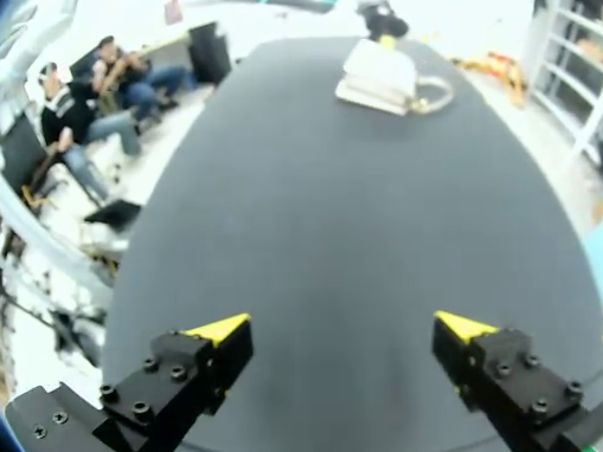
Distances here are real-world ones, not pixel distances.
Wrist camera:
Say how far the point at (216, 228) is from the point at (429, 91). Round it. About 21 in.
What's the distance to the point at (309, 24) from the camera position? Round it. About 77 in.
Give the depth of the point at (429, 91) relative to the camera. Round it. About 18 in.
Checking: how far is the point at (376, 62) from my camera right now? Round it. About 16 in.
Depth order question: does the point at (286, 356) come after the point at (216, 228) going away from the camera? Answer yes or no. No.
Roughly how far is the point at (286, 356) from the point at (211, 211) in the actual scene? Round it. About 8 in.
How far off is the point at (211, 211) from whoever took this picture? Round it. About 13 in.
